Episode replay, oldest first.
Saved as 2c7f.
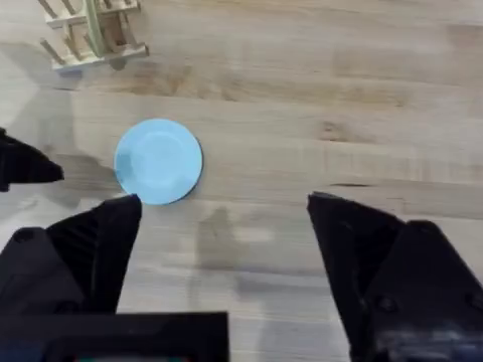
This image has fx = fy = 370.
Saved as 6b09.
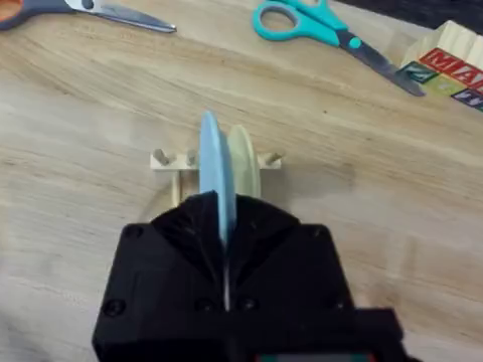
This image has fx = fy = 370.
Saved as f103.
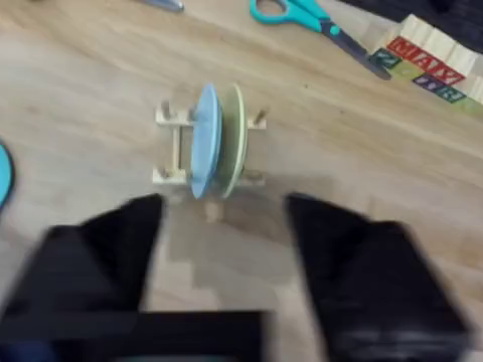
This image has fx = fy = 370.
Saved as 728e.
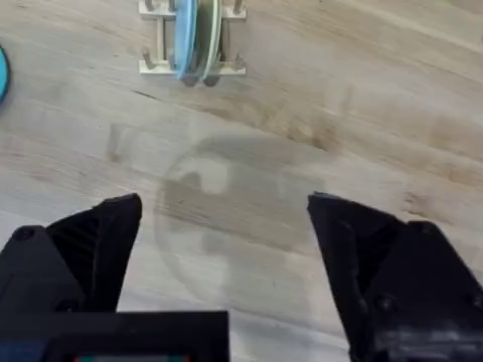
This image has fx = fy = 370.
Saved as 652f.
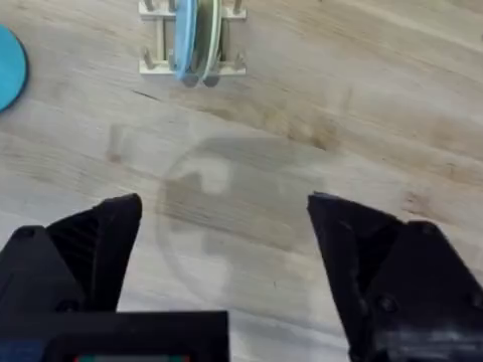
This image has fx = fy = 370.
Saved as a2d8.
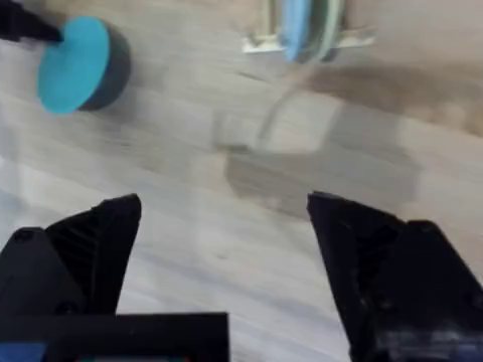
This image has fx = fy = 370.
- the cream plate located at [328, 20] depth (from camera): 10.6 inches
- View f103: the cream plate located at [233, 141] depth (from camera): 12.8 inches
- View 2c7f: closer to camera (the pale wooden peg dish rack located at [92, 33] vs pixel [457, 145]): The pale wooden peg dish rack located at [92, 33]
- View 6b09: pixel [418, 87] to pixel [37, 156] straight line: 15.6 inches
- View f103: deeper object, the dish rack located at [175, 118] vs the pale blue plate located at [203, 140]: The dish rack
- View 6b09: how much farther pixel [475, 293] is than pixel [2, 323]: 2.3 inches
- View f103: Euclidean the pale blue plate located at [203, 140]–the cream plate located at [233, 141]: 1.5 inches
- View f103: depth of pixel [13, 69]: 15.9 inches
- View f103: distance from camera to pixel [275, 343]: 16.5 inches
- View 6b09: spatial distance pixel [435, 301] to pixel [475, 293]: 1.7 inches
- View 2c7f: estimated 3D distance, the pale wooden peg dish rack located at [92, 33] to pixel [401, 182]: 16.7 inches
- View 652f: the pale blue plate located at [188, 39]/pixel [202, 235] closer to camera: The pale blue plate located at [188, 39]
